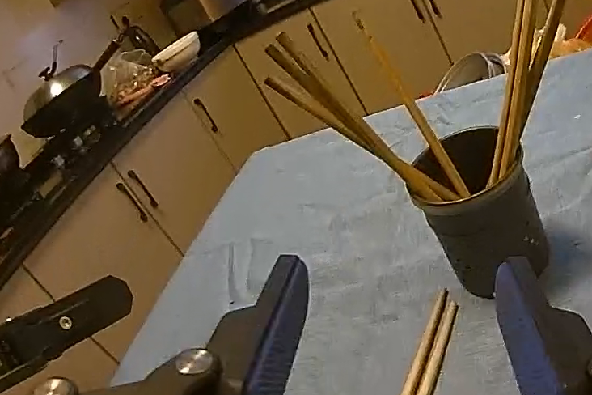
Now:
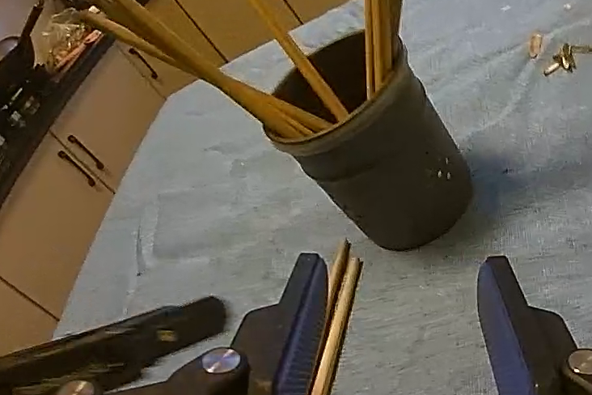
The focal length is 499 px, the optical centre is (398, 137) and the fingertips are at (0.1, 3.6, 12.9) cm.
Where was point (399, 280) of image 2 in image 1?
[489, 320]
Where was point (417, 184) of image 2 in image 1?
[515, 247]
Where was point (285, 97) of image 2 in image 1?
[422, 169]
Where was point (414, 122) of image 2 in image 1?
[521, 201]
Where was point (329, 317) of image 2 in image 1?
[426, 345]
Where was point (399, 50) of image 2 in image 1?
[519, 146]
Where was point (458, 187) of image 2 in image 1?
[541, 252]
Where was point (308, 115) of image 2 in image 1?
[439, 185]
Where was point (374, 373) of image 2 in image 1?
[465, 389]
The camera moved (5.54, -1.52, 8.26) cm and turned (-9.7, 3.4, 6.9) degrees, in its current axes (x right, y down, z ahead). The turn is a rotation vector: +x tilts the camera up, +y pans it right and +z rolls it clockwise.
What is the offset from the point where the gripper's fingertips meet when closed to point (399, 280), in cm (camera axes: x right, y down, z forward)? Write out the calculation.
Same point in image 1: (489, 320)
Lens distortion: too large to triangulate
Estimated depth ≈ 26.5 cm
Right of the camera ≈ 0.0 cm
Down from the camera ≈ 7.8 cm
Offset = (right, down, depth) - fingertips = (0.0, 7.8, 26.5) - (0.1, 3.6, 12.9) = (-0.1, 4.2, 13.6) cm
Between the fingers? no
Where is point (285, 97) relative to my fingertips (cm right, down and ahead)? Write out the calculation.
Same point in image 1: (422, 169)
Lens distortion: small
Without the rotation = (422, 169) rotated by (9.7, -3.4, -6.9) degrees = (391, 83)
Parallax in x = 391 - 285 = 106 px
Pixels from centre = 391 - 398 = -7 px
Depth = (focal length * move right - pixels from centre * move ahead) / parallax = (499 * 5.54 - (-7) * 8.26) / 106 = (2764.46 - (-57.82)) / 106 = 2822.28 / 106 = 26.6 cm
Right of the camera = (x - centre x) * depth / focal length = (285 - 398) * 26.6 / 499 = -6.0 cm
Down from the camera = (y - centre y) * depth / focal length = (97 - 137) * 26.6 / 499 = -2.1 cm
Offset = (right, down, depth) - fingertips = (-6.0, -2.1, 26.6) - (0.1, 3.6, 12.9) = (-6.1, -5.7, 13.7) cm
Between the fingers? no
